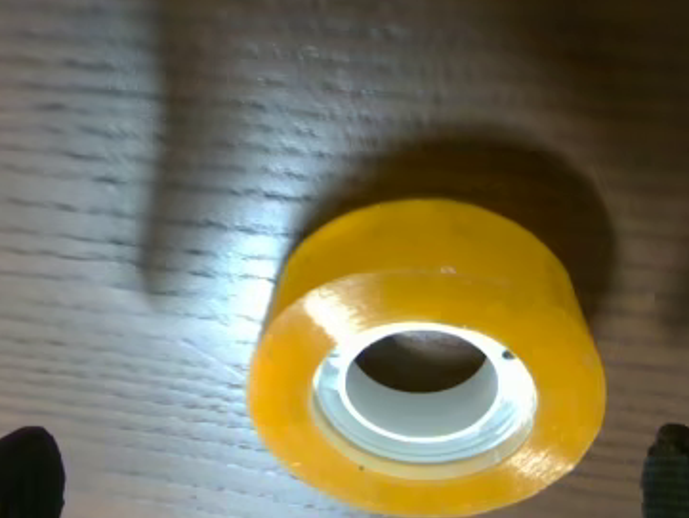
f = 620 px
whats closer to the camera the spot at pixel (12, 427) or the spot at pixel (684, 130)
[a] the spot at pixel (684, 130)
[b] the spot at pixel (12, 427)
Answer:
a
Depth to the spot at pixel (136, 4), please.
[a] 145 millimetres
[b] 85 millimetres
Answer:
b
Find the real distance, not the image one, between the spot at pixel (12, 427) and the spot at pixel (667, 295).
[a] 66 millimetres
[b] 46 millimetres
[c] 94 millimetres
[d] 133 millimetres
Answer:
d
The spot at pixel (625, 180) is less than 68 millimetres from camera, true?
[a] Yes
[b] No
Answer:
b
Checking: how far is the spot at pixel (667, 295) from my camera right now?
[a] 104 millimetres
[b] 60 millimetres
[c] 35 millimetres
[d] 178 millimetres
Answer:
a
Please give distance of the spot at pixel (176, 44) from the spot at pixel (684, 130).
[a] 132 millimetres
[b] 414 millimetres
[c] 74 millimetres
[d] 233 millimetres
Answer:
c
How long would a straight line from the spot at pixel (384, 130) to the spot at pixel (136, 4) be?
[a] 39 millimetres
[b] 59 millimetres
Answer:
a
